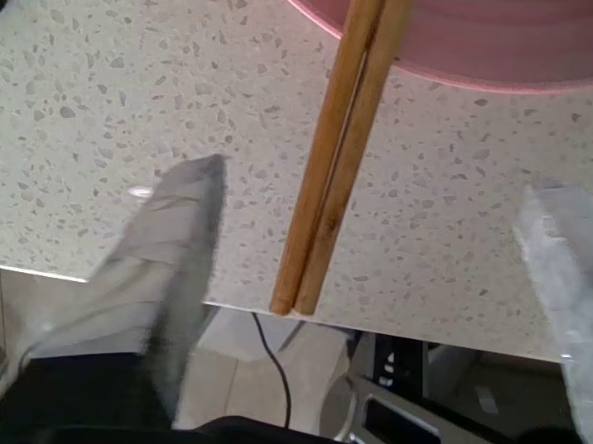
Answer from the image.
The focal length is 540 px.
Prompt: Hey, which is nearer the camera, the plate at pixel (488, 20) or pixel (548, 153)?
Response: The plate at pixel (488, 20)

